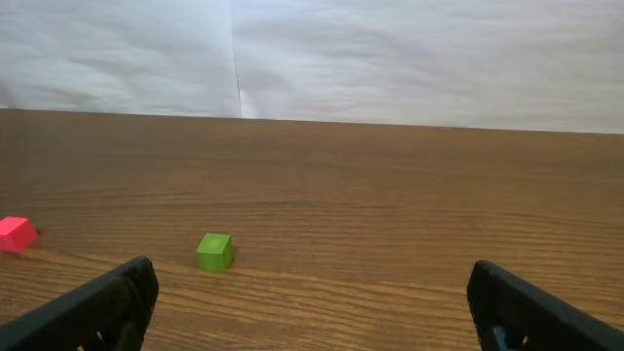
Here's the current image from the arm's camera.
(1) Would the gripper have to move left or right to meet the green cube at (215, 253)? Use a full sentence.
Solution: Relative to the end effector, the green cube at (215, 253) falls on the left.
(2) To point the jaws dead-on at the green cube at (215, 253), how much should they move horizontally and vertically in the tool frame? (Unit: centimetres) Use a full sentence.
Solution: Aligning the claw with the green cube at (215, 253) in gripper coordinates takes 9.3 centimetres left and 13.3 centimetres down.
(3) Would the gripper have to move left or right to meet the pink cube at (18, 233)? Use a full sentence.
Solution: Relative to the end effector, the pink cube at (18, 233) falls on the left.
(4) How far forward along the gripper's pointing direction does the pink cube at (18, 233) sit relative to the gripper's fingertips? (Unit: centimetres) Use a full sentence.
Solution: Along the gripper's pointing direction, the pink cube at (18, 233) lies ahead of the fingertips by 19.6 centimetres.
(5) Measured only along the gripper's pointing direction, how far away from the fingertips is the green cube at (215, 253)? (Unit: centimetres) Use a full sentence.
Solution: Counting only the direction the gripper points, the green cube at (215, 253) is ahead of the jaw tips by 15.8 centimetres.
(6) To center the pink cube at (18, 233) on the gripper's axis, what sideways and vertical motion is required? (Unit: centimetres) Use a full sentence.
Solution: The alignment correction needed for the pink cube at (18, 233) in the gripper's own frame is 32.2 centimetres left and 14.2 centimetres down.
